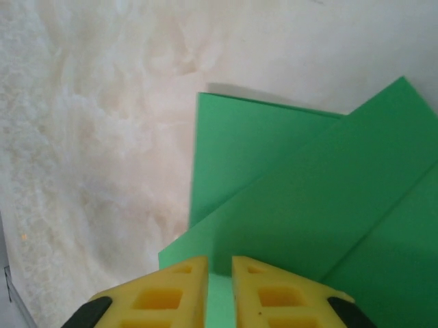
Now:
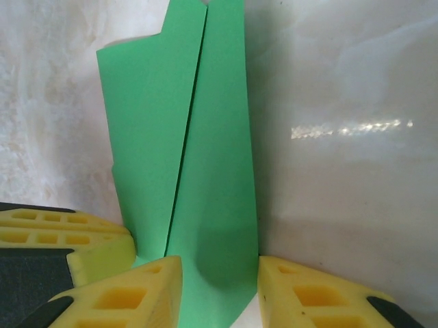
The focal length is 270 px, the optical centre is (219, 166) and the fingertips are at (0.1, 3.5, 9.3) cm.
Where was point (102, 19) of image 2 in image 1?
[213, 53]
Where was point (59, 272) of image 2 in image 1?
out of view
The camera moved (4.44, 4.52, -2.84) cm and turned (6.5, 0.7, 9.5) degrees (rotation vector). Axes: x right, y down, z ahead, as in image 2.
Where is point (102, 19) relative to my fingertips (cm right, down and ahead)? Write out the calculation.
Same point in image 1: (213, 53)
Lens distortion: small
With the camera's turn undone = (213, 53) rotated by (-6.5, -0.7, -9.5) degrees = (195, 90)
Disparity in x = 195 - 102 = 93 px
Pixels from centre = 195 - 219 = -24 px
Depth = (focal length * move right - pixels from centre * move ahead) / disparity = (270 * 4.44 - (-24) * (-2.84)) / 93 = (1198.8 - 68.16) / 93 = 1130.64 / 93 = 12.2 cm
Right of the camera ≈ -5.4 cm
Down from the camera ≈ -6.8 cm
From the fingertips = (right, down, depth) - fingertips = (-5.4, -6.8, 12.2) - (0.1, 3.5, 9.3) = (-5.5, -10.3, 2.9) cm
Would closing now pinch that exact spot? no
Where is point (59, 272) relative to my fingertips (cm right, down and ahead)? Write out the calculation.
Same point in image 1: out of view, so can't triangulate
Depth ≈ 10.0 cm
Right of the camera = (x - centre x) * depth / focal length = (59 - 219) * 10.0 / 270 = -5.9 cm
Down from the camera = (y - centre y) * depth / focal length = (272 - 166) * 10.0 / 270 = 3.9 cm
From the fingertips = (right, down, depth) - fingertips = (-5.9, 3.9, 10.0) - (0.1, 3.5, 9.3) = (-6.0, 0.4, 0.7) cm
Would closing now pinch that exact spot? no
